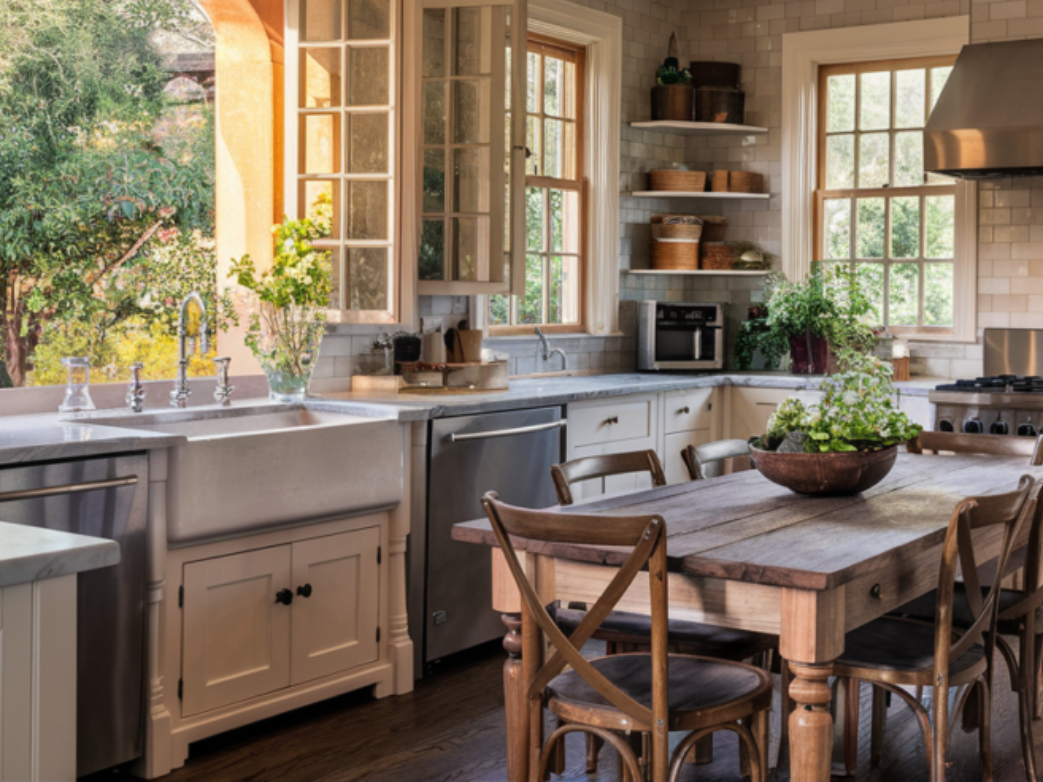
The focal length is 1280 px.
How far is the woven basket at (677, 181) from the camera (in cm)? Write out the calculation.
Edges: (647, 180), (706, 181)
Actual size ≈ 30.2 cm
Size in the image = √((706 − 647)² + (181 − 180)²) = 59 px
Depth = focal length × actual size / size in the image = 1280 × 30.2 / 59 = 655.2 cm
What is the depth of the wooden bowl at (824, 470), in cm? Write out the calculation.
Edges: (750, 457), (898, 455)
Actual size ≈ 37.7 cm
Size in the image = √((898 − 750)² + (457 − 455)²) = 148 px
Depth = focal length × actual size / size in the image = 1280 × 37.7 / 148 = 326.1 cm
